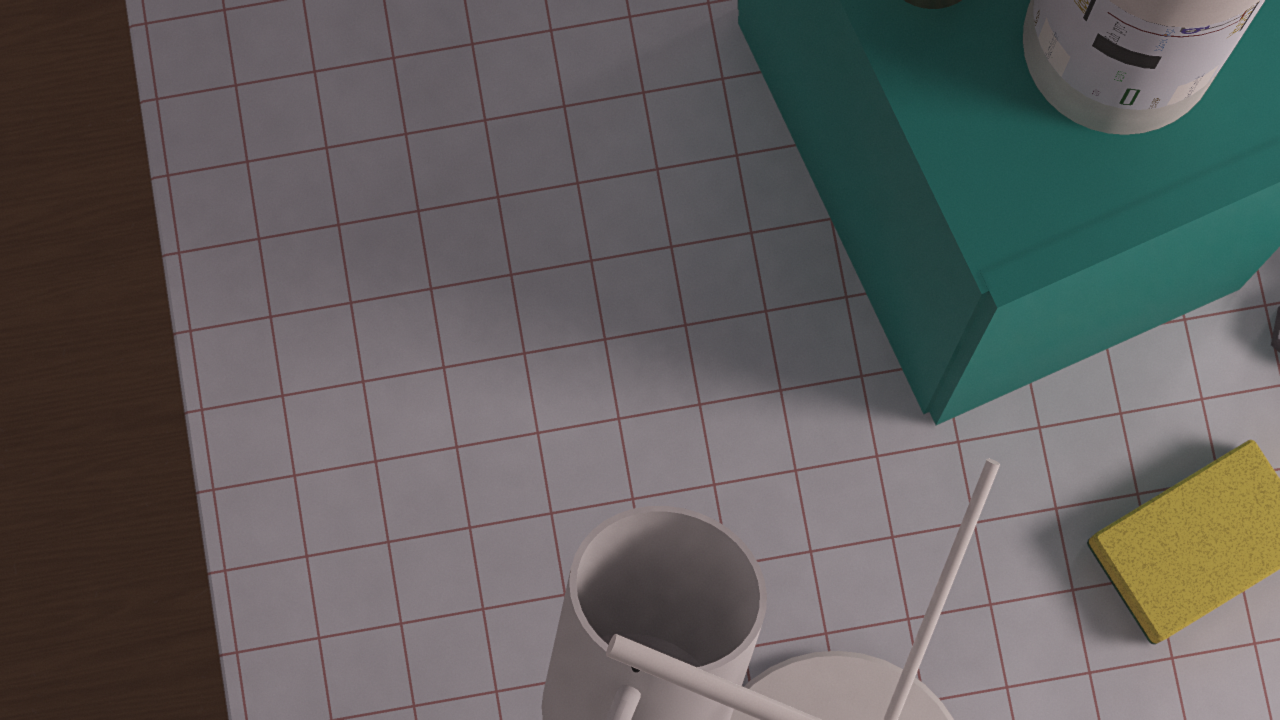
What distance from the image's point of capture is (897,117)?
3.917ft

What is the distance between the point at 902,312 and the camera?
141.2cm

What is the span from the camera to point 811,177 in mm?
1519

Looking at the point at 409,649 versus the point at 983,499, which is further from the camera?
the point at 409,649

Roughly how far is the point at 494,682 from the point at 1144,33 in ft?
1.933

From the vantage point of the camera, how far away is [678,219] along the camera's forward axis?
1518 millimetres

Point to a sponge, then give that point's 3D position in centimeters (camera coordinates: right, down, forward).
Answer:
(1195, 543), at (30.0, 9.9, 144.9)

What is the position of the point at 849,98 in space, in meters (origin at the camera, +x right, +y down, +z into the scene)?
(0.101, -0.126, 1.289)

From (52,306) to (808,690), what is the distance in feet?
3.984

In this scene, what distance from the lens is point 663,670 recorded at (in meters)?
1.026

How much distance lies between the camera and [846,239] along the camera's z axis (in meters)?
1.492

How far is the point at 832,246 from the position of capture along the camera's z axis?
151.3 cm

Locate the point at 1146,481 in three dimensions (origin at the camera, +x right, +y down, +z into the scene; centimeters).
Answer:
(28.0, 6.7, 148.4)

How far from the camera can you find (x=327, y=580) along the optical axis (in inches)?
58.46

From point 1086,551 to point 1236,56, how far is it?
0.372 metres

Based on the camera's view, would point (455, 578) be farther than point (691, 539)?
Yes

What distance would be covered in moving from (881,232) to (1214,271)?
0.571 feet

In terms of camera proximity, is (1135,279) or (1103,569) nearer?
(1135,279)
